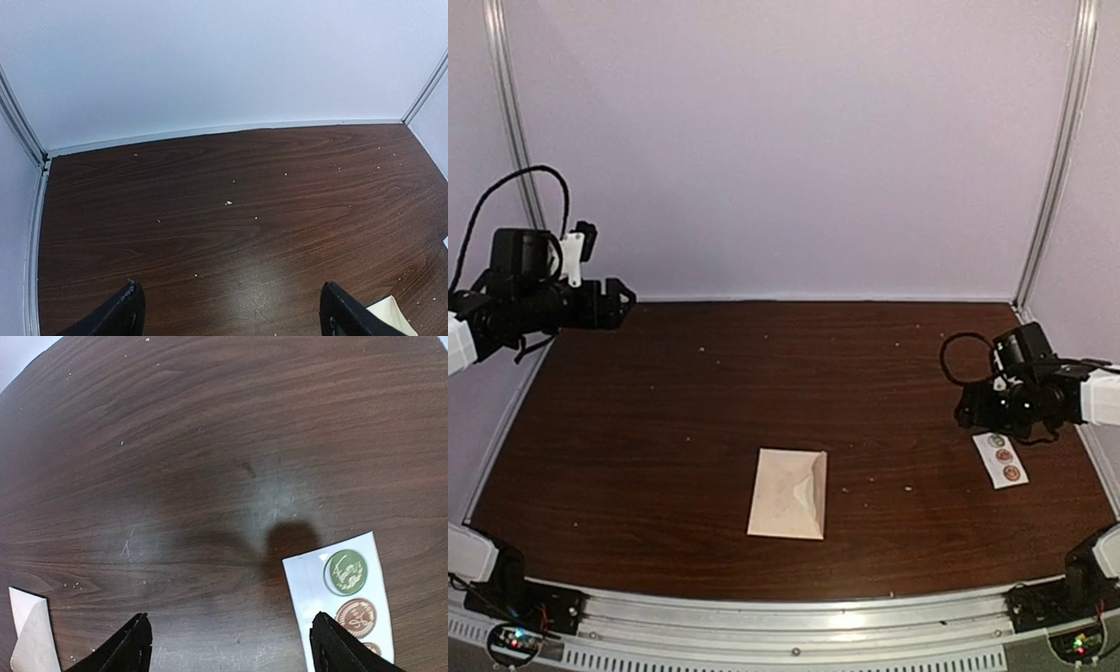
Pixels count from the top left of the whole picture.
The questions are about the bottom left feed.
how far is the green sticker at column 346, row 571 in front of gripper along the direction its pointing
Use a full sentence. The forward distance from the fingertips along the approach axis to the green sticker at column 346, row 571 is 5.2 cm.
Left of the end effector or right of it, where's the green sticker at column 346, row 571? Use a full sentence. Relative to the gripper, the green sticker at column 346, row 571 is on the right.
